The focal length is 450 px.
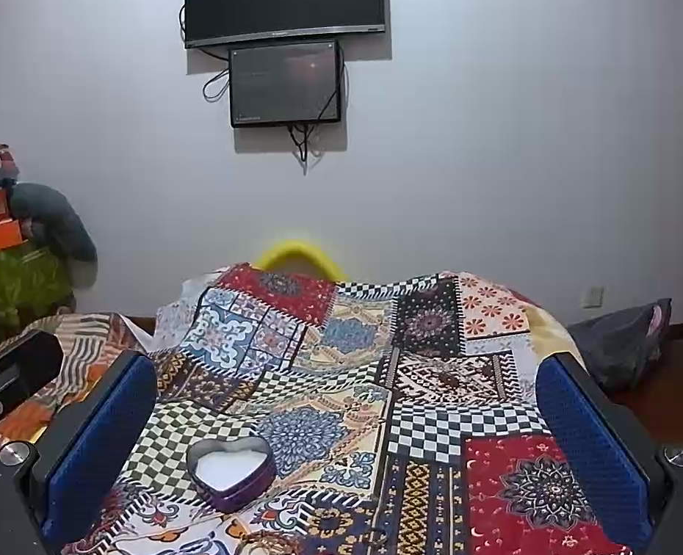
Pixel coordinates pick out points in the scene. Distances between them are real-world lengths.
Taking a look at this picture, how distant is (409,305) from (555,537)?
69.0 centimetres

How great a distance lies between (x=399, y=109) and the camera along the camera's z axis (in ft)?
4.956

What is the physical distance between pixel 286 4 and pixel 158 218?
0.955 metres

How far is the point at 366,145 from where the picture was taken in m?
1.562

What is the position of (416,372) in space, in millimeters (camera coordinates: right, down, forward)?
(116, 149, 692)

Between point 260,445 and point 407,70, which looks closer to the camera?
point 260,445

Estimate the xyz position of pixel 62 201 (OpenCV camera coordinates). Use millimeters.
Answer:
(-1112, -277, 1548)

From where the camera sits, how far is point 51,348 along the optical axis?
134 mm

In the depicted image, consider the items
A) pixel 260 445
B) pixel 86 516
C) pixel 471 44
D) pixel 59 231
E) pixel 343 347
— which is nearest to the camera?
pixel 86 516

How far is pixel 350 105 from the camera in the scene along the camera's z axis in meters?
1.518

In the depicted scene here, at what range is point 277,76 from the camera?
143.3 centimetres

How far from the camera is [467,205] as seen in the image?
63.24 inches

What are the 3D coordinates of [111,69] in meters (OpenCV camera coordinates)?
(-0.932, -0.813, 1.514)

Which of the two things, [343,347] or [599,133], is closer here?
[343,347]

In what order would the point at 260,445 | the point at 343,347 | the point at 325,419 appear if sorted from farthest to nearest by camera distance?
the point at 343,347
the point at 325,419
the point at 260,445

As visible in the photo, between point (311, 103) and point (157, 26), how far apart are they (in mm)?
717

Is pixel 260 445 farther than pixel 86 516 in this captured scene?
Yes

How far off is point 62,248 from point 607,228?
2.241m

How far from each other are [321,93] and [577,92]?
3.149ft

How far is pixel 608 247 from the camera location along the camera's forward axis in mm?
1619

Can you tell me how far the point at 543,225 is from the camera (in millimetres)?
1608

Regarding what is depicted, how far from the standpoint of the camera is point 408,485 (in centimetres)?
43.1

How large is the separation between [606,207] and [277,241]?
4.278 ft
